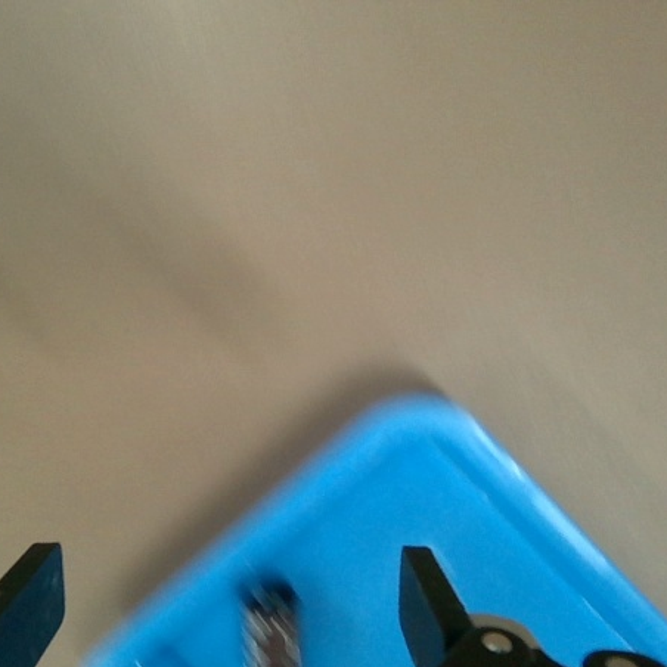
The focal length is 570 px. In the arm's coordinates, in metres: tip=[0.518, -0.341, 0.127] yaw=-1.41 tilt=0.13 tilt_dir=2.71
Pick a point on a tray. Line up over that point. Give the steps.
Tray: pixel (440, 503)
Where the gripper would land: (267, 429)
Error right in the picture ≈ 0.089 m
Error up in the picture ≈ -0.038 m
Picture right, in the arm's axes = (cos(yaw), sin(yaw)) = (cos(-1.41), sin(-1.41)) = (0.160, -0.987)
Picture up, in the arm's axes = (-sin(yaw), cos(yaw)) = (0.987, 0.160)
Move = error right × picture right + error up × picture up = 0.089 × (0.160, -0.987) + (-0.038) × (0.987, 0.160) = (-0.023, -0.094) m
Target = tip + move = (0.518, -0.341) + (-0.023, -0.094) = (0.495, -0.435) m
Distance to move = √((-0.023)² + (-0.094)²) = 0.097 m
Lined up to begin with (within 0.02 m)? 0.097 ≥ 0.02, so no
